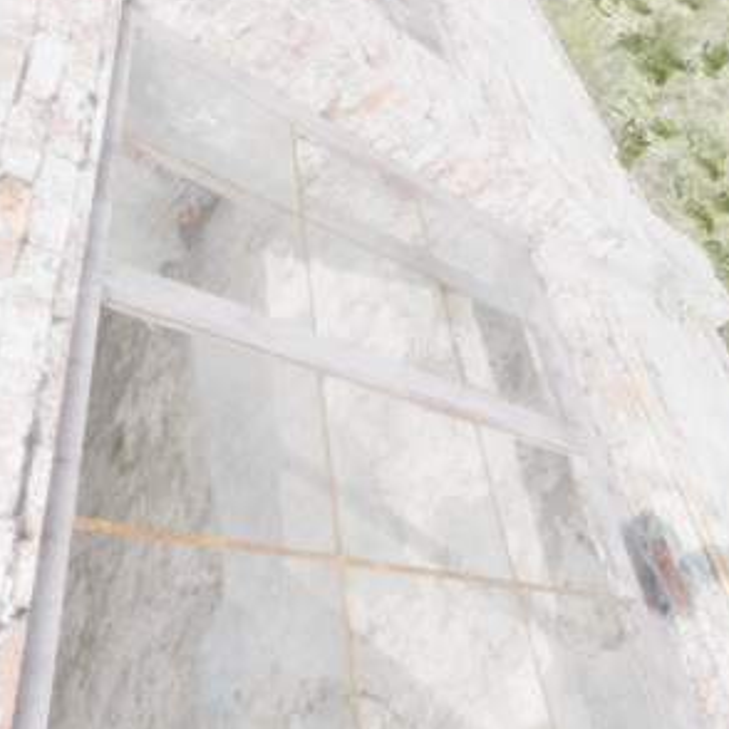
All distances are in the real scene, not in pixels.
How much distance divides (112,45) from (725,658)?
287 cm

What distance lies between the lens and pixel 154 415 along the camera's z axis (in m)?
8.75

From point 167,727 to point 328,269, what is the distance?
11.8 ft

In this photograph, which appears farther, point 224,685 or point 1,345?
point 224,685

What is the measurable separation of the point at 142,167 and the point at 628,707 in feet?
24.3

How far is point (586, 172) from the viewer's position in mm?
4440

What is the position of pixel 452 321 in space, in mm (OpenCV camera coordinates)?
(626, -314, 5455)

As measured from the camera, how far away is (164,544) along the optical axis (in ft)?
25.2

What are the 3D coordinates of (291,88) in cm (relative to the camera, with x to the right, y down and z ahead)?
(-29, -114, 325)

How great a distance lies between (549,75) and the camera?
612 centimetres

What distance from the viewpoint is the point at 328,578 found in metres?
5.72

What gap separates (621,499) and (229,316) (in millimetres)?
1770

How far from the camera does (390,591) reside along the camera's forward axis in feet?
17.1

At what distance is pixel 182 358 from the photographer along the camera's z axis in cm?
870

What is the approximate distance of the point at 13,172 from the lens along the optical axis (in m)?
1.99

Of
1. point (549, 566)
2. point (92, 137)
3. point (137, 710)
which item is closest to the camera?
point (92, 137)

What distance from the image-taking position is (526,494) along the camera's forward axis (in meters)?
4.51

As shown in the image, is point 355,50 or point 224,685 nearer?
point 355,50

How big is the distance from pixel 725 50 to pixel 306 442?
4.43 meters

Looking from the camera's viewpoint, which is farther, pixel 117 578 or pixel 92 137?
pixel 117 578

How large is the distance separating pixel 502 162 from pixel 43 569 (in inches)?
106

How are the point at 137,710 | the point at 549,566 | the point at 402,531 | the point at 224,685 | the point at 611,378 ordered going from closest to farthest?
the point at 611,378
the point at 549,566
the point at 402,531
the point at 224,685
the point at 137,710

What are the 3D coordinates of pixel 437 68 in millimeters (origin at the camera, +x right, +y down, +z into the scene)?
(358, -1461, 3743)
